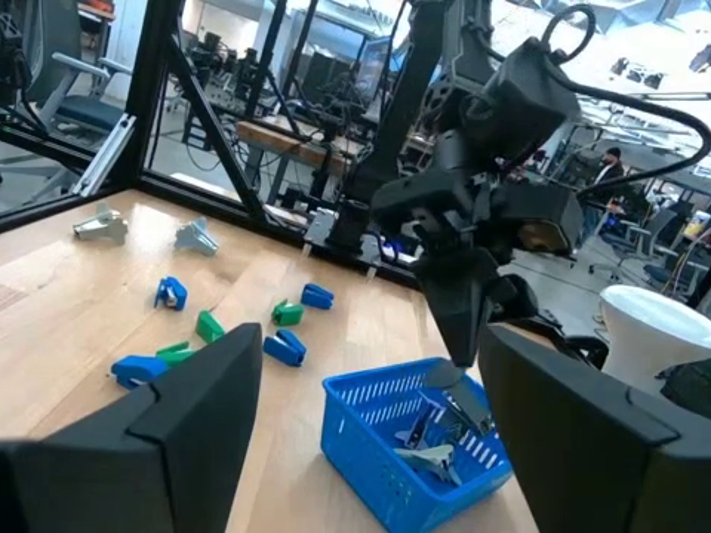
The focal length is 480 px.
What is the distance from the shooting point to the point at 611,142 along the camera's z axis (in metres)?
4.213

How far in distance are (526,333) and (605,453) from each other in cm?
74.4

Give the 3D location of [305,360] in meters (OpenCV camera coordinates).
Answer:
(-0.049, 0.091, 0.467)

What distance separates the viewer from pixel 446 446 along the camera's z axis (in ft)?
1.279

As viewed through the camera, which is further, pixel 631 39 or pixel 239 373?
pixel 631 39

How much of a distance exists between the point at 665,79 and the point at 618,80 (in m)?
0.375

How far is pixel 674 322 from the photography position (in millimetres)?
392

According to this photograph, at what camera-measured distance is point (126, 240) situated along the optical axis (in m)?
0.569

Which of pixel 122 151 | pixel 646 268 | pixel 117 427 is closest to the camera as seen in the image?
pixel 117 427

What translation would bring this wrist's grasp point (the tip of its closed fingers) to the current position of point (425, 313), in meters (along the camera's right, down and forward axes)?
(0.097, 0.049, 0.599)

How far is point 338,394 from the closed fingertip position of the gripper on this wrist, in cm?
24.1

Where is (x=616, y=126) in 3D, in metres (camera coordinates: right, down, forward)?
(2.199, -1.180, 4.143)

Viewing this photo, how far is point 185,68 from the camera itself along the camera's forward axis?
726 mm

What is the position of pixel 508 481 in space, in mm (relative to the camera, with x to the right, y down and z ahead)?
(129, 182, 412)

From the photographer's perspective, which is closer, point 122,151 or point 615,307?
point 615,307

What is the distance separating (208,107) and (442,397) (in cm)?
57.6

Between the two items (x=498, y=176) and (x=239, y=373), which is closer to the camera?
(x=239, y=373)

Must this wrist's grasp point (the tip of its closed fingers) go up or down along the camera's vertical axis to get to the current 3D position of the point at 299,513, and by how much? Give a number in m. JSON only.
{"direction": "down", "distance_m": 0.140}

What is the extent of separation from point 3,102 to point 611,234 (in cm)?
475.3

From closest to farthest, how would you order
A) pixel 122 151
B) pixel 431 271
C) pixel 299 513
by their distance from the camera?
pixel 299 513 → pixel 431 271 → pixel 122 151

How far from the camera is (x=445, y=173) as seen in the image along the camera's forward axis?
32.7cm

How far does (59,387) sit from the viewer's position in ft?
1.041

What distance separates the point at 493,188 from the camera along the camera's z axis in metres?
0.370

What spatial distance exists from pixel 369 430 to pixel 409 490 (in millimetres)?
44

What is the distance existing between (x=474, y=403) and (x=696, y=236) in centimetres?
404.5

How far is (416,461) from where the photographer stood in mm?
375

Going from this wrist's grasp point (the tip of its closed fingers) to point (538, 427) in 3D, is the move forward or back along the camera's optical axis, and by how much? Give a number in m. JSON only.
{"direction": "back", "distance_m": 0.026}
